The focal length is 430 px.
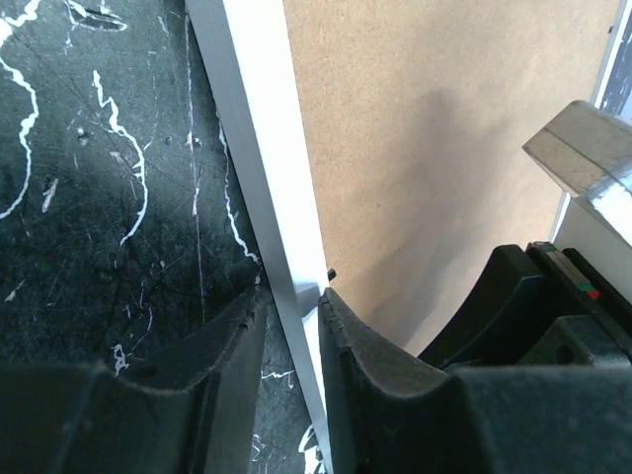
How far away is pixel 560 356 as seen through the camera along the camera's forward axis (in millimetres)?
148

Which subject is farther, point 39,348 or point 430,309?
point 430,309

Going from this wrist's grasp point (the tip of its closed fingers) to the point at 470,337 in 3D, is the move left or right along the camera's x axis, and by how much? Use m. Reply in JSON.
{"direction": "right", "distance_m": 0.075}

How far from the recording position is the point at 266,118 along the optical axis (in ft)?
0.35

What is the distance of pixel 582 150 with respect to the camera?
137 millimetres

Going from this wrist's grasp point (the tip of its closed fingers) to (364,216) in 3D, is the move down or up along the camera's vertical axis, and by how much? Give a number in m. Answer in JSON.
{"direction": "up", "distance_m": 0.027}

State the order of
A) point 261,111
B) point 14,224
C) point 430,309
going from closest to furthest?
1. point 14,224
2. point 261,111
3. point 430,309

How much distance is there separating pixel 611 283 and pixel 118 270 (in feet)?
0.54

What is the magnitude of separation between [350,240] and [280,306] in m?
0.04

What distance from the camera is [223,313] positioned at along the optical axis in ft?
0.36

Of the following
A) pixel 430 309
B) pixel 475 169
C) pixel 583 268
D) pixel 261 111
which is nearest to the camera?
pixel 261 111

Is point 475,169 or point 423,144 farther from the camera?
point 475,169

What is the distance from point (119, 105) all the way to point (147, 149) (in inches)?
0.47

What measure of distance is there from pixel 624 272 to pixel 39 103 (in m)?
0.18

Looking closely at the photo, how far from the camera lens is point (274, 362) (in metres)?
0.17

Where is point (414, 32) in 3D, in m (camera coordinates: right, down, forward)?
(0.033, -0.070, 0.147)

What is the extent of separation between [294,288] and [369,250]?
52 mm

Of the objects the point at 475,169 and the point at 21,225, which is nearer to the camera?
the point at 21,225

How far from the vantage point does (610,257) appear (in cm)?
15.4

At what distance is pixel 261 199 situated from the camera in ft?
0.40

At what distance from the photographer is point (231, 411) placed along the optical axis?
0.08 m

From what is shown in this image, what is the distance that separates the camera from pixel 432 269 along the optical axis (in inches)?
9.63

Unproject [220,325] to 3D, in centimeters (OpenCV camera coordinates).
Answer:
(-2.3, 2.1, 10.1)

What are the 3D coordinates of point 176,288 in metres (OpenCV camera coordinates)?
(-0.040, 0.015, 0.121)

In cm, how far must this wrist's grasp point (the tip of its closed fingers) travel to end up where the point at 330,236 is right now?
2.7

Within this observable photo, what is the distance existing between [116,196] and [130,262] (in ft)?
0.06

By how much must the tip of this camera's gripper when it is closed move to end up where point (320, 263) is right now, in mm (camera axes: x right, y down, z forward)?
(11, -10, 0)
